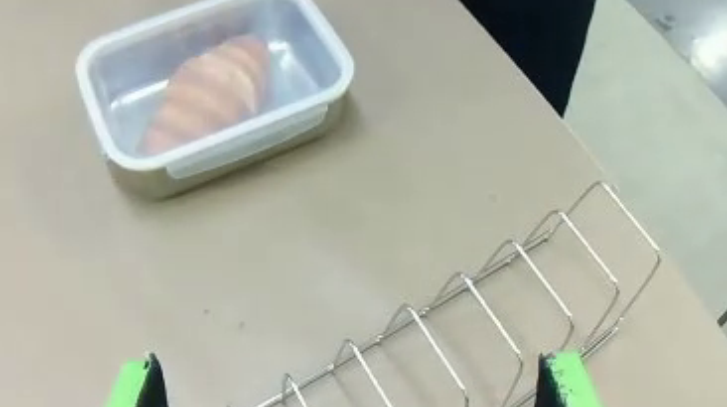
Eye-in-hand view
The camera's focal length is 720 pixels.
Suppose a half-photo thumbnail must include the croissant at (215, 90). Which half, right or left, should it show?

Left

Which side of the croissant would you tap to send it toward the middle of the picture, right or left?

Left

